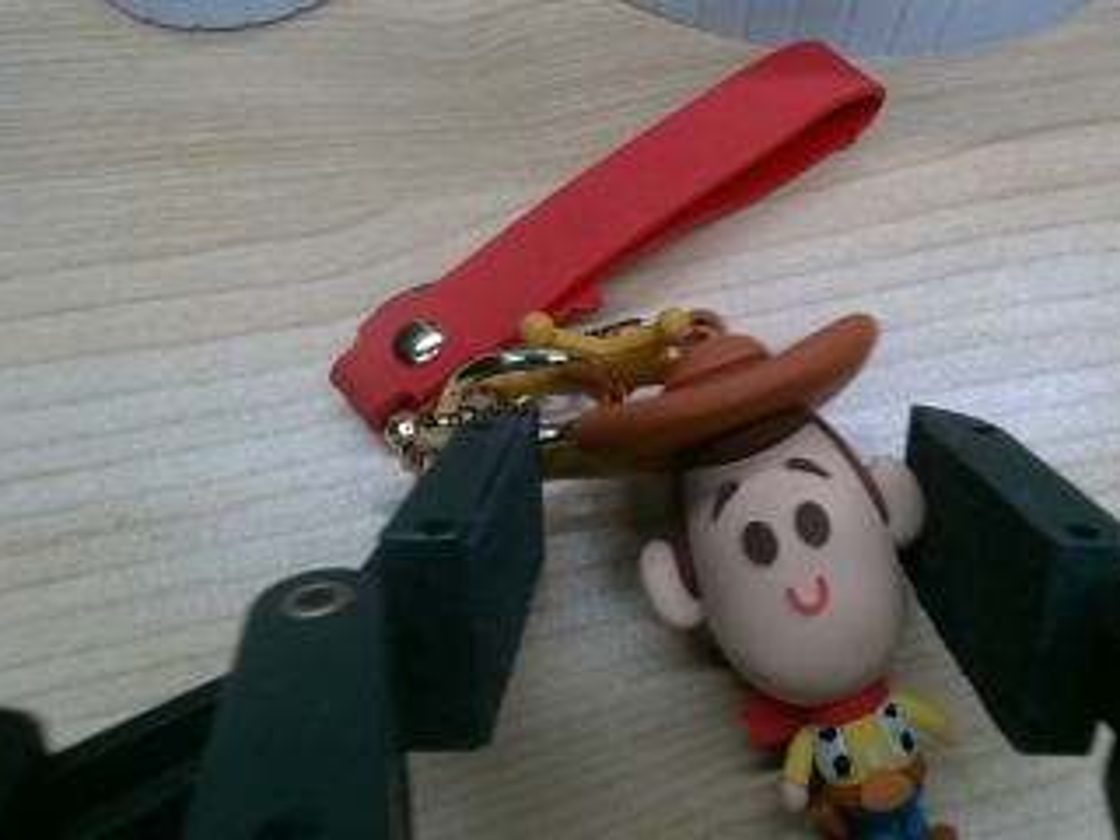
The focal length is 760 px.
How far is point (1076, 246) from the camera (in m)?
0.14
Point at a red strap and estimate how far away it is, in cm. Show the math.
Pixel: (796, 103)
Edge pixels: (347, 397), (855, 67)
Span in pixels = √((855 − 347)² + (397 − 67)²) = 606 px
True span ≈ 10.3 cm
Depth = focal length × true span ÷ span in pixels = 760 × 10.3 ÷ 606 = 12.9 cm
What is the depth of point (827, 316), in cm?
12.7
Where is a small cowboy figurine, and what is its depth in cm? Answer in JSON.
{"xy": [771, 568], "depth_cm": 7.7}
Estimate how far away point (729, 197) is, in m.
0.13
